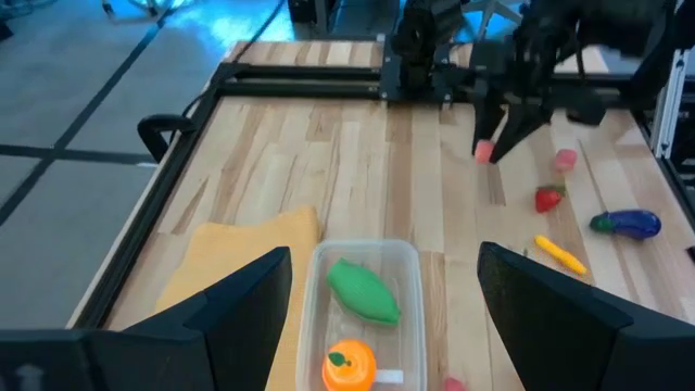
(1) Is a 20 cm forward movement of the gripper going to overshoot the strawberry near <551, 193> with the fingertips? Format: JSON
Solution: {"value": false}
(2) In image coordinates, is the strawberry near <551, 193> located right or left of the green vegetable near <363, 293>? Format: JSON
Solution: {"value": "right"}
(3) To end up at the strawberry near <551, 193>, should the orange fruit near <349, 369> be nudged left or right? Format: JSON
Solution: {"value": "right"}
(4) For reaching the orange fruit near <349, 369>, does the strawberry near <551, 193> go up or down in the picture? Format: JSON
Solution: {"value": "down"}
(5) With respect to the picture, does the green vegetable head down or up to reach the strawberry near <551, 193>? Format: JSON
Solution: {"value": "up"}
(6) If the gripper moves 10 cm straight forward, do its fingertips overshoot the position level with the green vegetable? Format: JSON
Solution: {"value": false}
